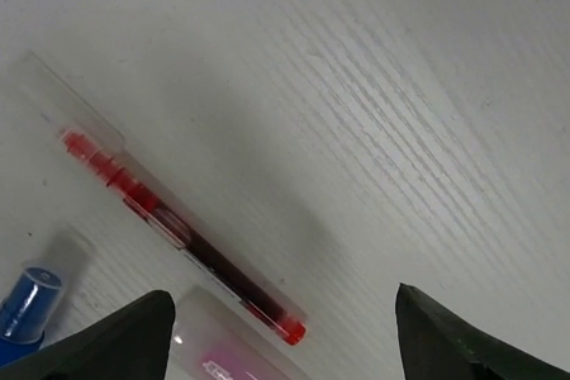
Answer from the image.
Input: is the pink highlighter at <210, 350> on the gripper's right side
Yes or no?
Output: No
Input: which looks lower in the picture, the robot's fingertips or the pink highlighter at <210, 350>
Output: In the picture, the pink highlighter at <210, 350> appears lower than the robot's fingertips.
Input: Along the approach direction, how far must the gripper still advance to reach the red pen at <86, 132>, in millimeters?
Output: Roughly 62 millimeters.
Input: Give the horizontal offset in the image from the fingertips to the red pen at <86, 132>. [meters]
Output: Approximately 0.071 meters left.
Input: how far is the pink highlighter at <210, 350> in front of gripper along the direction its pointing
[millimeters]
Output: 11 millimeters along the approach axis.
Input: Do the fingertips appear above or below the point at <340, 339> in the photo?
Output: In the photo, the fingertips are above the point at <340, 339>.
